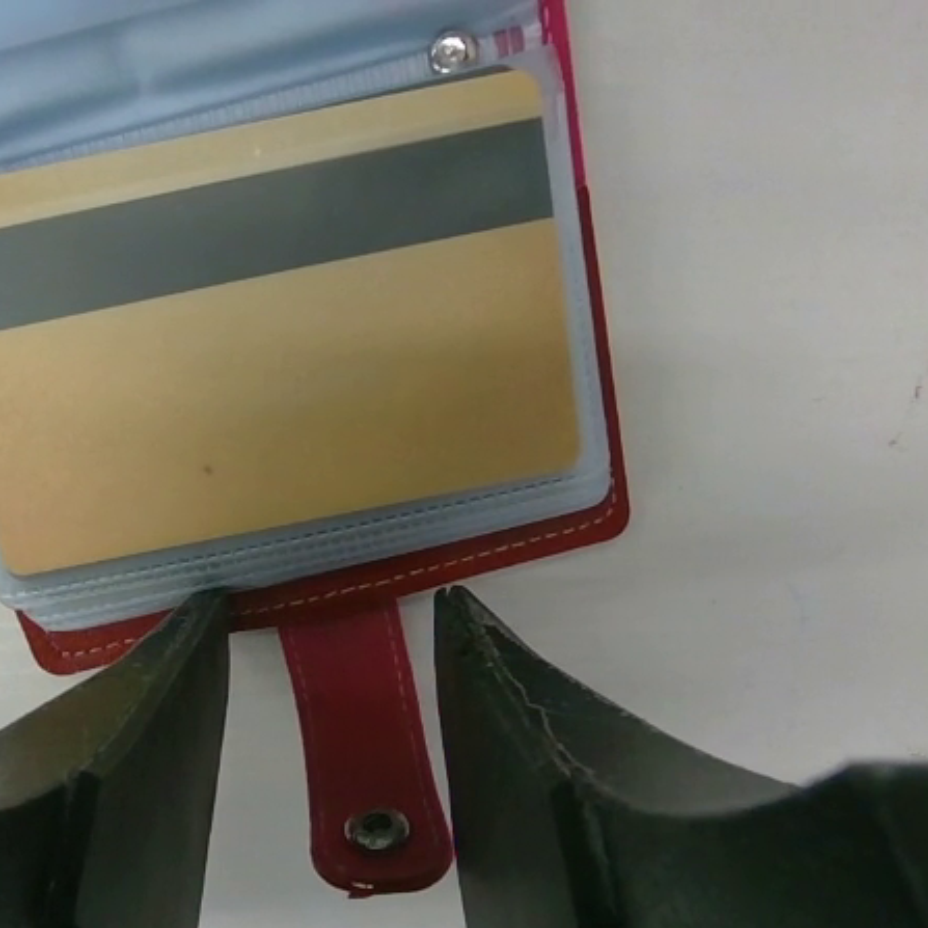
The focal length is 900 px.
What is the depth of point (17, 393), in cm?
12.2
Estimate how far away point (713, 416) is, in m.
0.149
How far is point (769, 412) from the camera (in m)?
0.149
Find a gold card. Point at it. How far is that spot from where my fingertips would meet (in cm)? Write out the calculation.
Where the fingertips would meet: pixel (328, 602), depth ≈ 15.0 cm
Gold card: pixel (241, 310), depth ≈ 12.0 cm
Forward = object depth - fingertip depth = 12.0 - 15.0 = -3.0 cm
Right of the fingertips ≈ -1.1 cm
Down from the fingertips ≈ -4.2 cm
Total distance = √(forward² + right² + down²) = √((-3.0)² + (-1.1)² + (-4.2)²) = 5.3 cm
